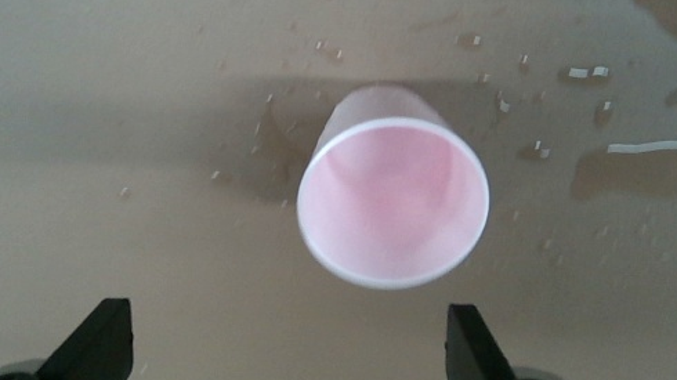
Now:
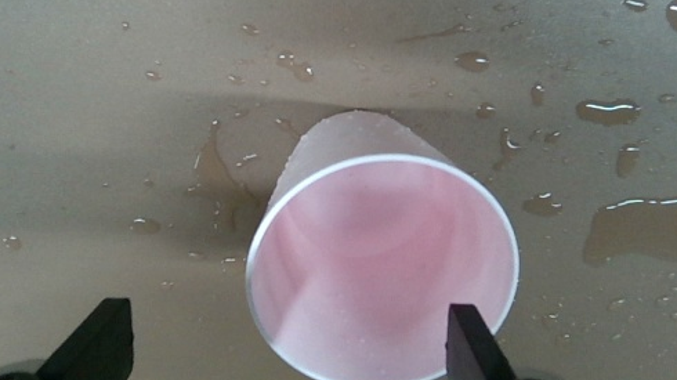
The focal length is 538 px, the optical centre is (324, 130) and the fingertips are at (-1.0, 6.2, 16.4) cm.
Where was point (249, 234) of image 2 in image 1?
[299, 182]
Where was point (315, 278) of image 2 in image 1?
[348, 209]
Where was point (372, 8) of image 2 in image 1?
[387, 5]
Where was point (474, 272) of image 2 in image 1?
[464, 205]
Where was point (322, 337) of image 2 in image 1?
[353, 250]
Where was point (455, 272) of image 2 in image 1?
[452, 206]
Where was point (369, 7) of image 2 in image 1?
[384, 4]
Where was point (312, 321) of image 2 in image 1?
[346, 239]
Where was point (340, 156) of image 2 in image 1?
[361, 122]
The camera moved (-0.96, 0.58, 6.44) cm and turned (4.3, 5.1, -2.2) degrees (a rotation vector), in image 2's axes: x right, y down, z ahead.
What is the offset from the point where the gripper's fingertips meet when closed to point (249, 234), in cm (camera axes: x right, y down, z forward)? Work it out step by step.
Match in image 1: (299, 182)
Lens distortion: small, but the parallax is too slight for a reliable depth
Depth ≈ 23.8 cm
Right of the camera = (x − centre x) × depth ÷ focal length = (249 − 324) × 23.8 ÷ 538 = -3.3 cm
Down from the camera = (y − centre y) × depth ÷ focal length = (234 − 130) × 23.8 ÷ 538 = 4.6 cm
From the fingertips = (right, down, depth) − fingertips = (-3.3, 4.6, 23.8) − (-1.0, 6.2, 16.4) = (-2.3, -1.6, 7.4) cm
If I closed now, would that point be between the fingertips? no
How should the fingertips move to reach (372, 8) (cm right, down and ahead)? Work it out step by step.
Match in image 1: (387, 5)
Lens distortion: small
Without the rotation = (387, 5) rotated by (-4.3, -5.1, 2.2) degrees = (342, 49)
Shift in y = 49 − 8 = 41 px
Pixels from centre = 49 − 130 = -81 px
Depth = (focal length × move down − pixels from centre × move ahead) ÷ shift = (538 × 0.58 − (-81) × 6.44) ÷ 41 = (312.04 − (-521.64)) ÷ 41 = 833.68 ÷ 41 = 20.3 cm
Right of the camera = (x − centre x) × depth ÷ focal length = (372 − 324) × 20.3 ÷ 538 = 1.8 cm
Down from the camera = (y − centre y) × depth ÷ focal length = (8 − 130) × 20.3 ÷ 538 = -4.6 cm
From the fingertips = (right, down, depth) − fingertips = (1.8, -4.6, 20.3) − (-1.0, 6.2, 16.4) = (2.8, -10.8, 3.9) cm
If I closed now, would that point be between the fingertips? no
